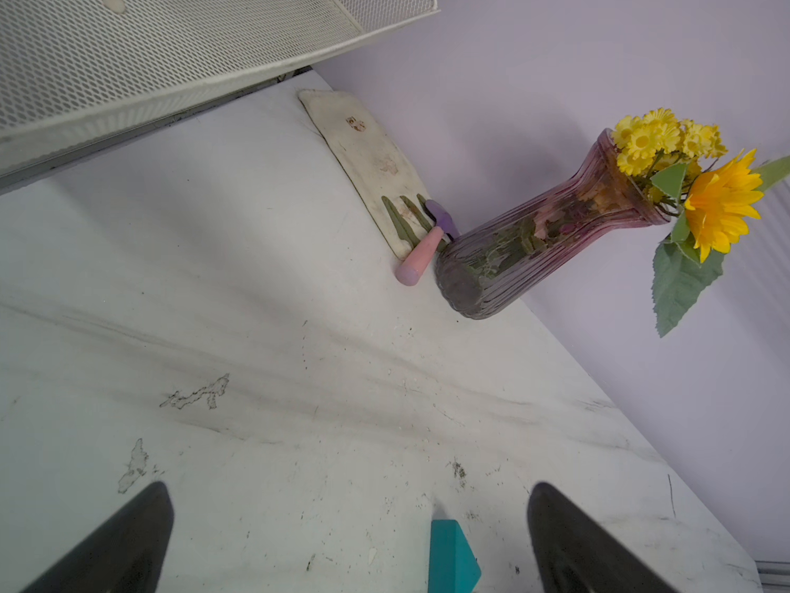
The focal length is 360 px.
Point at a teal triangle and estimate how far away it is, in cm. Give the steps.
Location: (455, 573)
Endpoints: (429, 566), (479, 569)
Span in pixels = sqrt((479 - 429)^2 + (569 - 566)^2) = 50 px
True span ≈ 3.9 cm
Depth = focal length * true span / span in pixels = 360 * 3.9 / 50 = 28.1 cm
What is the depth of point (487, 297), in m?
0.439
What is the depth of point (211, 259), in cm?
29.6
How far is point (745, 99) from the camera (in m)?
0.363
